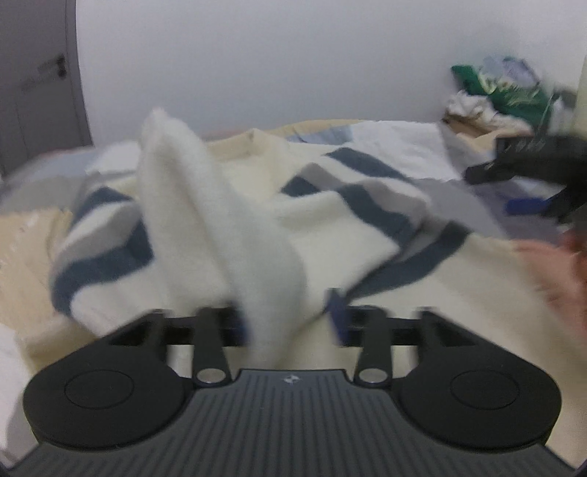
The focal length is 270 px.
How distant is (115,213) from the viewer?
0.230m

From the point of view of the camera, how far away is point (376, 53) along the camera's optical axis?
945mm

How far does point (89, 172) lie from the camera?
50.7 centimetres

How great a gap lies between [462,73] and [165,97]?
1.365m

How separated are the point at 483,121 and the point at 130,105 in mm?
1588

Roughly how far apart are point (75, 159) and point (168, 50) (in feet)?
2.150

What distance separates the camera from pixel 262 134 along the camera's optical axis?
1.581 feet

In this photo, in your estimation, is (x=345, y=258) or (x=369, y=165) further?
(x=369, y=165)

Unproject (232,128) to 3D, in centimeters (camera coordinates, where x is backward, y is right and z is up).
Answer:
(-112.9, -27.0, 44.3)

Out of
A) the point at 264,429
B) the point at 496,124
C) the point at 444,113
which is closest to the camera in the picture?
the point at 264,429

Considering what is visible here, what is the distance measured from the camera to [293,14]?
84.3cm

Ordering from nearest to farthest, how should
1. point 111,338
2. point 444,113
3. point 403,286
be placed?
point 111,338 < point 403,286 < point 444,113

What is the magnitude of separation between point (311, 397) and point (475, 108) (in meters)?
1.273

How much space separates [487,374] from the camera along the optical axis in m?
0.048

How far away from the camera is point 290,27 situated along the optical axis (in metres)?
0.878

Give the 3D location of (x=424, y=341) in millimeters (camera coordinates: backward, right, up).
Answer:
(-74, 42, -36)

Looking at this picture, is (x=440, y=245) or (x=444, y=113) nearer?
(x=440, y=245)

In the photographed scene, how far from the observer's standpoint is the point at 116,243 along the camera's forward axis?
8.40 inches

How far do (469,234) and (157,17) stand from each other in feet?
4.325

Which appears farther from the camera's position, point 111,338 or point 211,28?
point 211,28

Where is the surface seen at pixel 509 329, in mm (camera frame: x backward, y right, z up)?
(-191, 216, -102)

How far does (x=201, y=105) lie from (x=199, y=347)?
1.200 m

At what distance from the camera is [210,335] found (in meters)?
0.077
